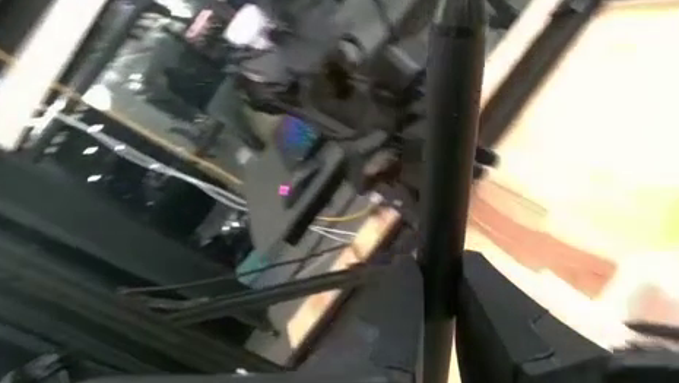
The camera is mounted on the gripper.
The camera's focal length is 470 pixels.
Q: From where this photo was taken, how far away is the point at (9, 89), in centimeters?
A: 328.5 cm
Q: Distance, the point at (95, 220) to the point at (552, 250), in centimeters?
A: 309.5 cm
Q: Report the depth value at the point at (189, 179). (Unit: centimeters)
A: 365.6 cm
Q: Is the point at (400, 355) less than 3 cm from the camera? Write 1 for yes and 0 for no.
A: 0
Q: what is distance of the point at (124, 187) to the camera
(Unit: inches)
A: 141.1 in
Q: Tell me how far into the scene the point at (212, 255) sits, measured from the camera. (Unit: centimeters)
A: 375.5 cm
